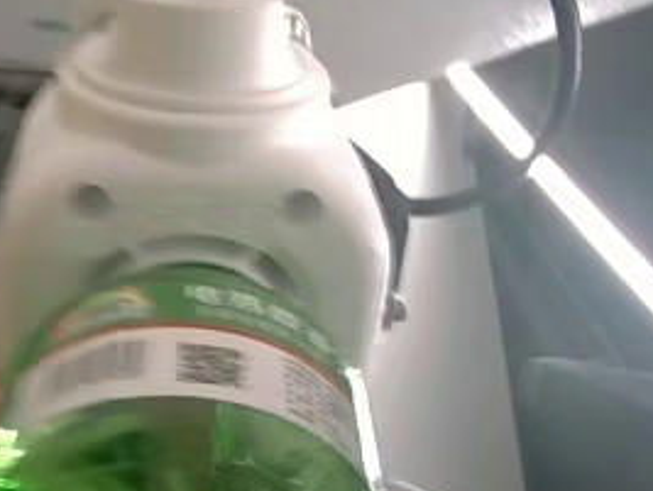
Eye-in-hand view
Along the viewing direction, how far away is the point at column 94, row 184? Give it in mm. It's 126 millimeters away.
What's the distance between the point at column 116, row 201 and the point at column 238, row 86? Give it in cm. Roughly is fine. About 2 centimeters, straight-line.
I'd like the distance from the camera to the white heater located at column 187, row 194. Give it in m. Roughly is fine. Around 0.13 meters.
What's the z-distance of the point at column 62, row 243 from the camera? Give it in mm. I'd say 128 millimeters.
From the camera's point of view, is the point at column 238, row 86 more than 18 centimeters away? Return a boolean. false
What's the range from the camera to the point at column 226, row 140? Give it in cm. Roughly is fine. Approximately 13 centimeters.
